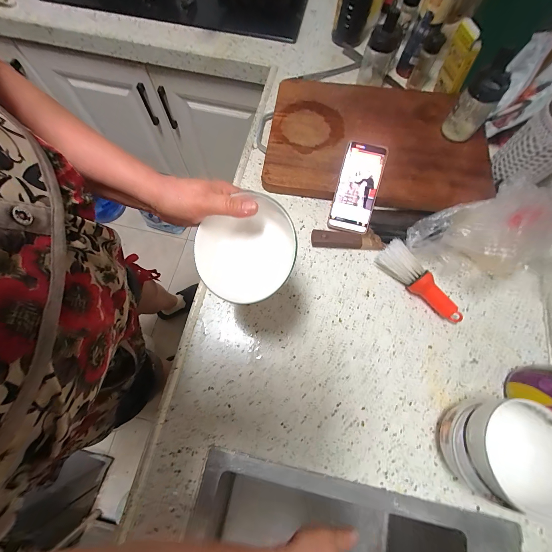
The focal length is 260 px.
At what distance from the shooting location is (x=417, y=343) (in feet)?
1.439

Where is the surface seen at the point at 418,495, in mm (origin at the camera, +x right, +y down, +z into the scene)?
(200, 308, 371)

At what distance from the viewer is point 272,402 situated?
40.3cm

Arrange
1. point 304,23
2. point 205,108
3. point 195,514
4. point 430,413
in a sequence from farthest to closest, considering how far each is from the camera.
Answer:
point 205,108, point 304,23, point 430,413, point 195,514

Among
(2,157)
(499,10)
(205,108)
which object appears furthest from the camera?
(205,108)

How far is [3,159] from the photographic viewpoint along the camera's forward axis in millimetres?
171

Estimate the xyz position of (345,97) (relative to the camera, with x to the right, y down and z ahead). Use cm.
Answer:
(14.7, -37.8, 56.2)

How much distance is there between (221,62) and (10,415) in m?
0.776

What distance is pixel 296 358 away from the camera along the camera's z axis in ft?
1.387

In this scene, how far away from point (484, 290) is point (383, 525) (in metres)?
0.497

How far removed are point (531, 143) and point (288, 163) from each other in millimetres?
407

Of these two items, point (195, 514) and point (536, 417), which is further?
point (195, 514)

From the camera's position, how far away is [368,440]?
0.392 meters

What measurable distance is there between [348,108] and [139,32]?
22.67 inches

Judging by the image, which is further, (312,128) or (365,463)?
(312,128)

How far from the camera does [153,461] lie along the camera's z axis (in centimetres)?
37.5

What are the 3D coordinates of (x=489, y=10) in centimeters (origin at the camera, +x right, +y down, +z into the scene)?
(40.7, -50.5, 50.4)

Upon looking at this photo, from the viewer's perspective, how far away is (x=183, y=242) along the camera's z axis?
1.300 meters

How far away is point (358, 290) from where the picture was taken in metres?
0.464

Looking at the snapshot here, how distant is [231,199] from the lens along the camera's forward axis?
0.267 m

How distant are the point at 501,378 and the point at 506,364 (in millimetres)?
26

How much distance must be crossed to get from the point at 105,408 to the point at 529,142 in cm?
77.3

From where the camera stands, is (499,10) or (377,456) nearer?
(377,456)
